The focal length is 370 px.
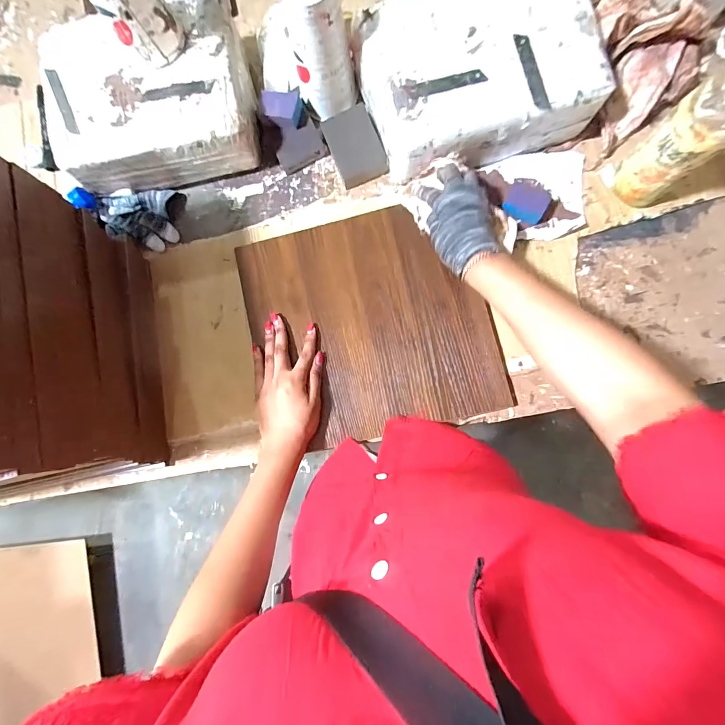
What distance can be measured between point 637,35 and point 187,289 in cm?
70.8

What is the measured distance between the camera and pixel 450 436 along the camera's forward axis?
1.522 ft

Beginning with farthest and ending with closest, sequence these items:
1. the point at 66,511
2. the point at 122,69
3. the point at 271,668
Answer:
the point at 66,511 > the point at 122,69 > the point at 271,668

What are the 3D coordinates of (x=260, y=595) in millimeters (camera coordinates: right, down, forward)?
(-107, 243, 372)

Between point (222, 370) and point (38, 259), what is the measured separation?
0.241 metres

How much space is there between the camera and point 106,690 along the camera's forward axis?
248mm

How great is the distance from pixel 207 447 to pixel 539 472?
3.264 feet

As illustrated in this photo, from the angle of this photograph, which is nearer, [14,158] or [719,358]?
[719,358]

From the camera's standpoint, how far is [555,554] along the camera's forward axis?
194 millimetres

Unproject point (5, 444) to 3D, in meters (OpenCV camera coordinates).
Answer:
(-0.306, 0.070, 0.305)

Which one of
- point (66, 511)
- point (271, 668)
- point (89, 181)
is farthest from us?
point (66, 511)

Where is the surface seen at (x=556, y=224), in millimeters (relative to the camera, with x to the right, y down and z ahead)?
(274, -195, 543)

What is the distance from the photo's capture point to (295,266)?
54.9 centimetres

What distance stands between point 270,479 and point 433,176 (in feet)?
1.463

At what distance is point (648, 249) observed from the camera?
21.27 inches

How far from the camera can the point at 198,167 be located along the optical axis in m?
0.545

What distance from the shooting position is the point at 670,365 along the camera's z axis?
1.705ft

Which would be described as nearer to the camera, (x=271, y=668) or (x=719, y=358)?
(x=271, y=668)

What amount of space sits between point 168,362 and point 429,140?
478 millimetres

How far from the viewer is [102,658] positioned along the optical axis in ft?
4.639

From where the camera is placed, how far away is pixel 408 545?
9.63 inches

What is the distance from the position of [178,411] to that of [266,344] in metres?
0.171

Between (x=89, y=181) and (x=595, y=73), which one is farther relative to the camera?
(x=89, y=181)
